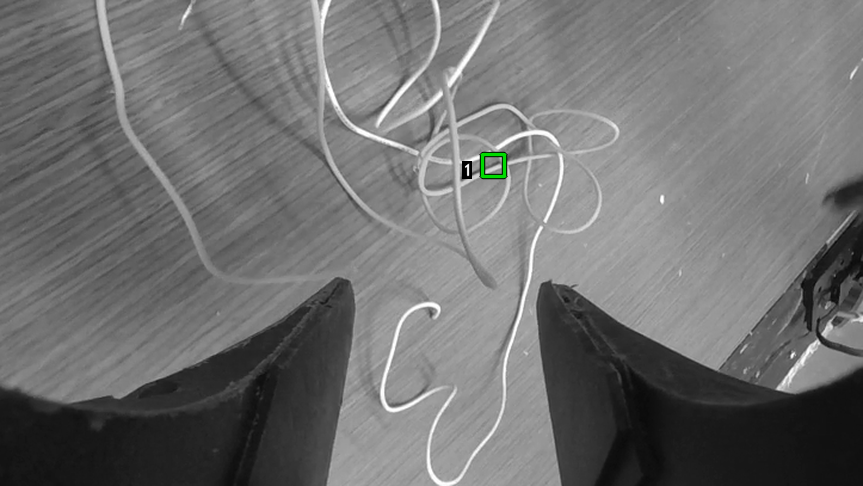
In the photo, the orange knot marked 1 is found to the right of the gripper.
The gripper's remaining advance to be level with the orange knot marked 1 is 7 cm.
